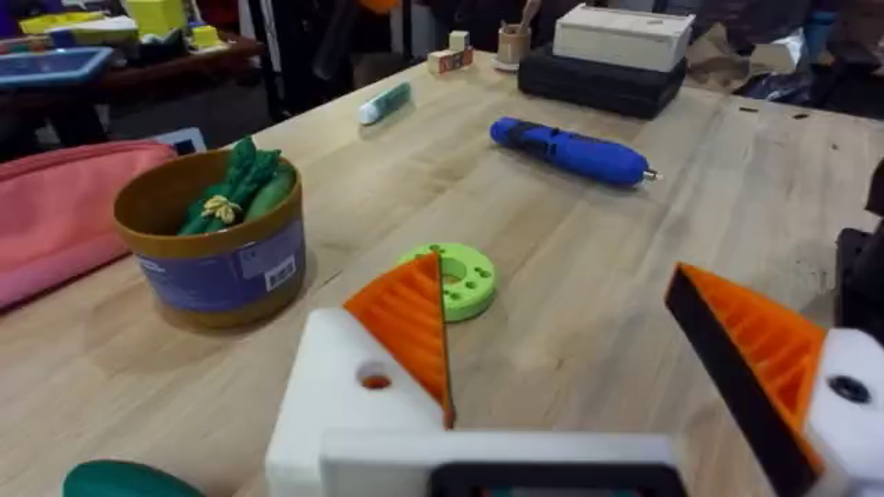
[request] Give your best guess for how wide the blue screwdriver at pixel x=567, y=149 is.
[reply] 46 mm
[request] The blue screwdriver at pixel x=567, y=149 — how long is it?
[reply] 212 mm
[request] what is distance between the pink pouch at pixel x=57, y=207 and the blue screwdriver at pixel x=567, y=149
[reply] 520 mm
